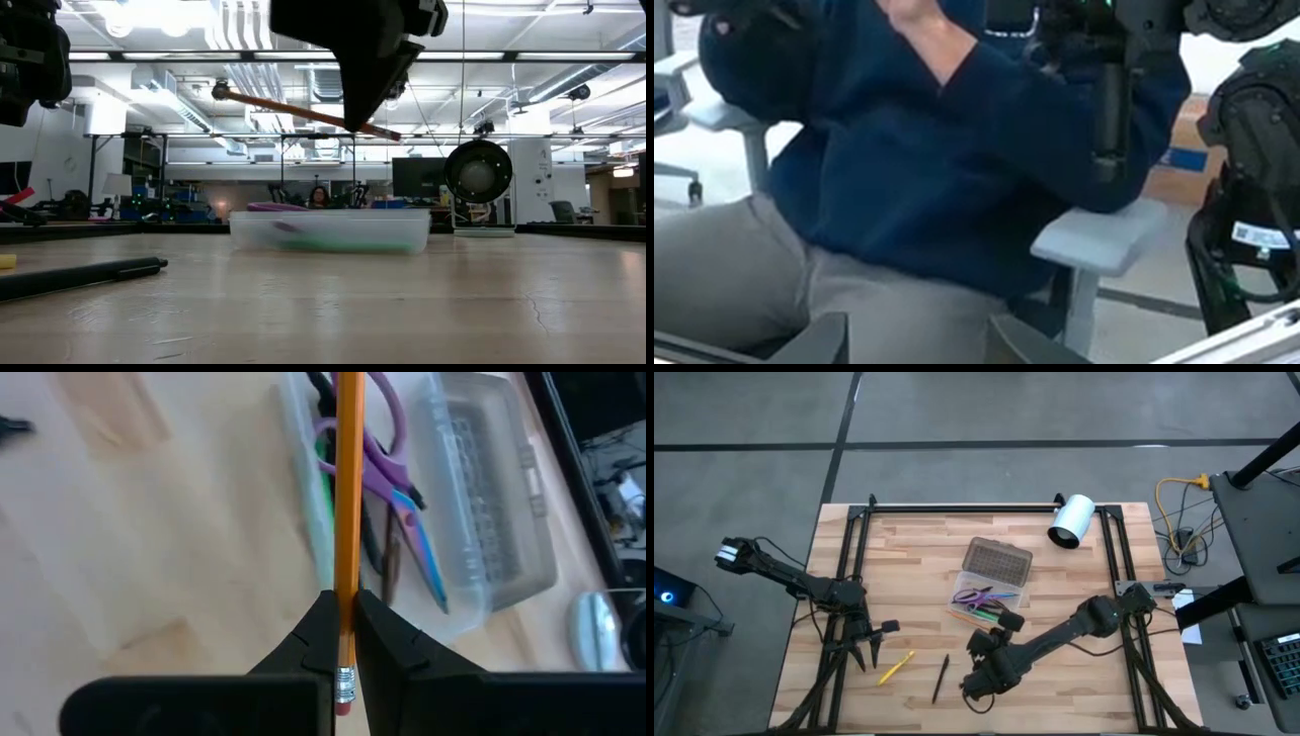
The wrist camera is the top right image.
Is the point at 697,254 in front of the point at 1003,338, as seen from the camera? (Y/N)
N
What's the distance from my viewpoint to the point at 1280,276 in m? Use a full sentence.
The range from the camera to the point at 1280,276 is 0.47 m.
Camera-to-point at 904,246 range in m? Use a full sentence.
The point at 904,246 is at a depth of 0.58 m.
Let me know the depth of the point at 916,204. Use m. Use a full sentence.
The distance between the lens and the point at 916,204 is 0.58 m.
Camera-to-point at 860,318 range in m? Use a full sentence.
The image puts the point at 860,318 at a depth of 0.56 m.
